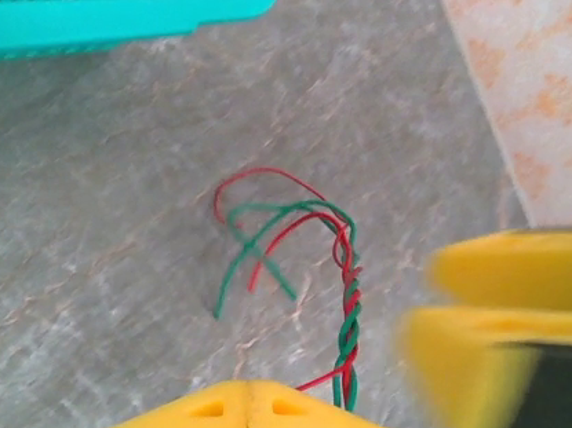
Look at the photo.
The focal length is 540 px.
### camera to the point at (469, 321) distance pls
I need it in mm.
145 mm

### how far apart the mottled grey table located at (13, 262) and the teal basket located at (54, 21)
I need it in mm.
124 mm

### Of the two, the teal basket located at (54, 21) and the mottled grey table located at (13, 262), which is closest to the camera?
The teal basket

